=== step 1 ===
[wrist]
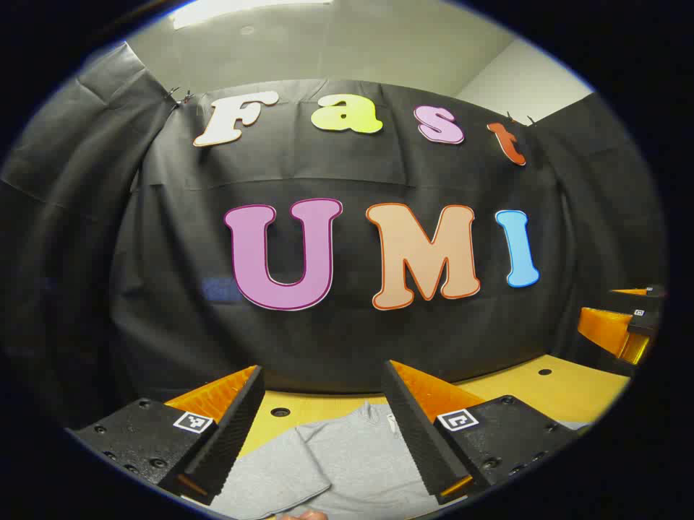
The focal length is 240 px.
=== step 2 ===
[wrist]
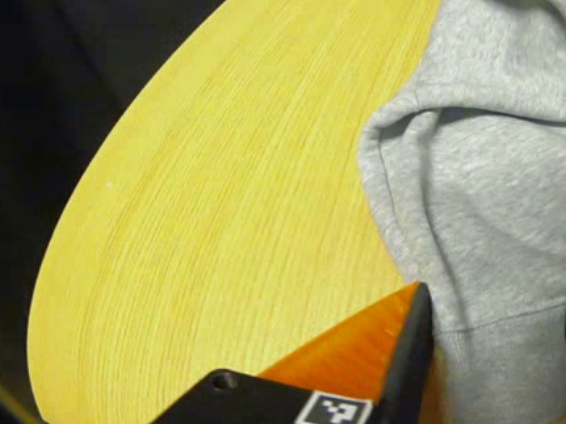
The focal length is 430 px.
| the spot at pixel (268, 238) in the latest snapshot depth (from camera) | 193 mm |
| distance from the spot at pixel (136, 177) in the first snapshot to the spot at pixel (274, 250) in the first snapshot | 590 mm |
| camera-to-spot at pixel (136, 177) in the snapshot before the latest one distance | 480 mm |
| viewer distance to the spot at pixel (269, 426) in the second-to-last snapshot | 378 mm |
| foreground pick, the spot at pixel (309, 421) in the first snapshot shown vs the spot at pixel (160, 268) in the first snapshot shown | the spot at pixel (309, 421) in the first snapshot shown |
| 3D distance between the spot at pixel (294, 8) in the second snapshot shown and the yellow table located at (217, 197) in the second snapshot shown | 195 mm |
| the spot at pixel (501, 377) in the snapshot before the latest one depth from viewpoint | 510 mm |
